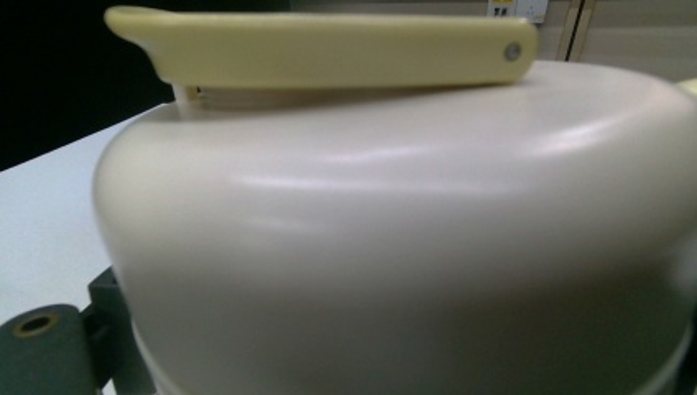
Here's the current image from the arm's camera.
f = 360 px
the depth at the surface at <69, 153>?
13.6 inches
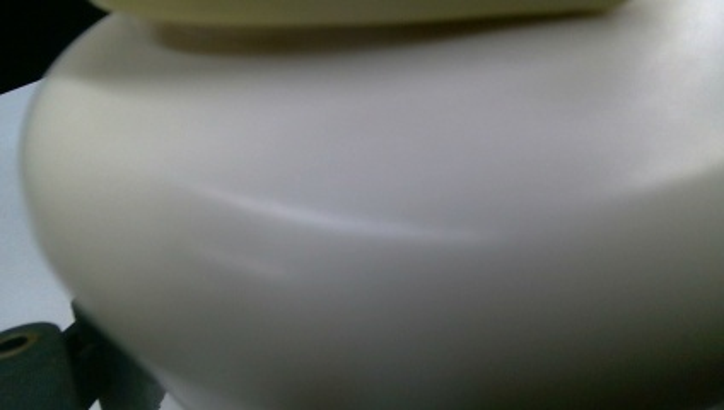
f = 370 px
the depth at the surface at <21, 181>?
8.7 inches
